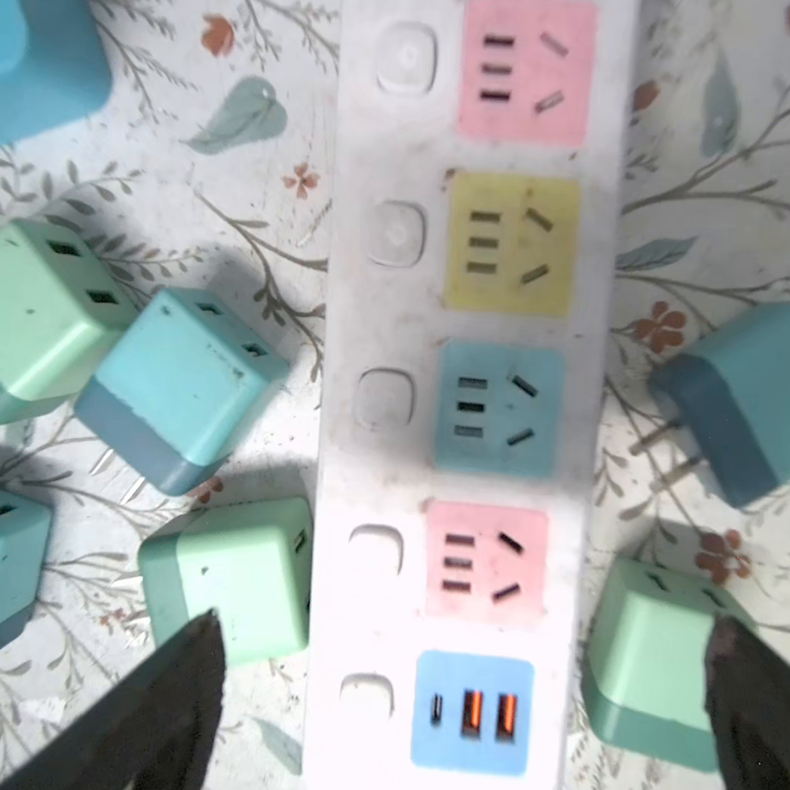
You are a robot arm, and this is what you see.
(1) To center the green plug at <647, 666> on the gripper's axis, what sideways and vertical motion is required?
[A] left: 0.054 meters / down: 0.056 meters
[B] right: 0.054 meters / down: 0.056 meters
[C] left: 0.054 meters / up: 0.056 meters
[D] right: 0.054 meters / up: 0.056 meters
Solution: B
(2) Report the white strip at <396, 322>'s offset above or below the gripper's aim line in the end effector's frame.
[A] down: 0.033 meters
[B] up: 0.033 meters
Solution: B
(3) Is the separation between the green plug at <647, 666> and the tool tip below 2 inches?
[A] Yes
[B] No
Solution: B
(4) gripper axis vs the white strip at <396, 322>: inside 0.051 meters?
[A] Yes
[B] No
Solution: A
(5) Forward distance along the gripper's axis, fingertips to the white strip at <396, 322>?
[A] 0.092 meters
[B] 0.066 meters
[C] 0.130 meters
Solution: B
